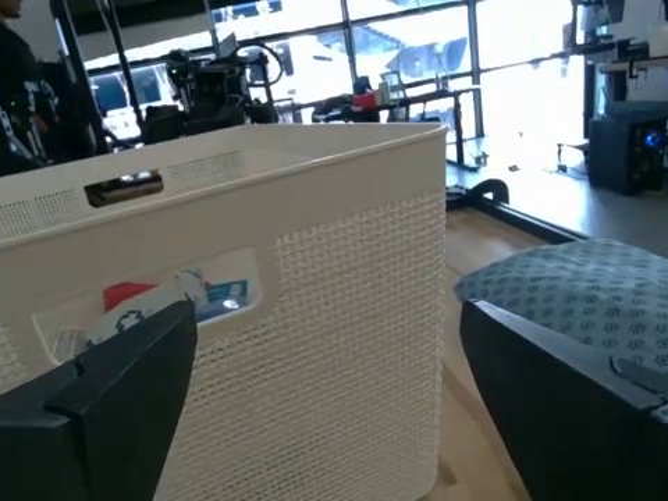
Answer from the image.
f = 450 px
Of pixel (x=562, y=102) and pixel (x=578, y=291), nearest the camera position is pixel (x=578, y=291).
Pixel (x=355, y=397) is at a depth of 21.7 cm.
Checking pixel (x=75, y=366) against pixel (x=302, y=46), the farther from the camera turns out to be pixel (x=302, y=46).
From the look of it, pixel (x=347, y=84) is 383.1 cm from the camera.
